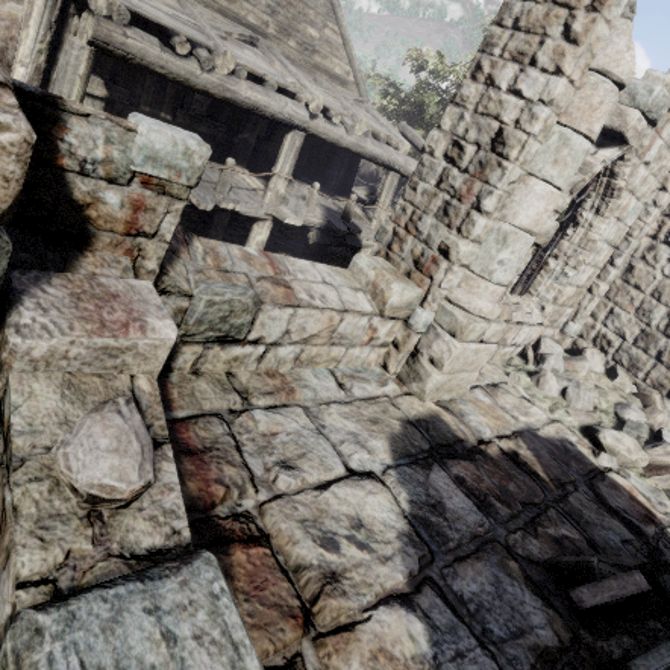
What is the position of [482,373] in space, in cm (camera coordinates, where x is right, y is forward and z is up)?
(244, 797, -60)

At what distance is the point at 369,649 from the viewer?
3.20 metres

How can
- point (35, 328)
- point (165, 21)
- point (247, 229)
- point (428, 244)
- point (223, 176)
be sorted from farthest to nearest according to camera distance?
point (247, 229)
point (223, 176)
point (165, 21)
point (428, 244)
point (35, 328)

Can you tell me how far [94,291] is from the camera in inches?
108

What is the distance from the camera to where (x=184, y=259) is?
4.26 meters

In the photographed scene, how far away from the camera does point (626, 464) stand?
7302 mm

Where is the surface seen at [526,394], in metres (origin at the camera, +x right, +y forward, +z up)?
(3.20, 8.06, -0.96)

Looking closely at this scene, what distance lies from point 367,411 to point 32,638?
387 cm

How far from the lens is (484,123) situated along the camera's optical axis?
211 inches

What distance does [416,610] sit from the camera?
3579mm

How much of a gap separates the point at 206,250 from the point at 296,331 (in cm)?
122

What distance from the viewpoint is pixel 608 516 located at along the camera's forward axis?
5.87 meters

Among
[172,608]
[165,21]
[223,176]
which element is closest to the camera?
[172,608]

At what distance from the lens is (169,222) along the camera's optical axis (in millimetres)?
3289

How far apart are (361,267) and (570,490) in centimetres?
371

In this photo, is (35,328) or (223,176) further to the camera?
(223,176)

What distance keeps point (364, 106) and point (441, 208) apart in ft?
33.0

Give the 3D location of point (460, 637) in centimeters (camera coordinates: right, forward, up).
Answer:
(87, 355, -204)

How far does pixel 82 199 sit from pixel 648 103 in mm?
7539

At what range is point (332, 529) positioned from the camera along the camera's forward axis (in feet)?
12.6

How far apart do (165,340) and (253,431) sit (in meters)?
1.80

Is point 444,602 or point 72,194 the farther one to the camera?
point 444,602

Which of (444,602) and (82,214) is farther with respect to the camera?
(444,602)
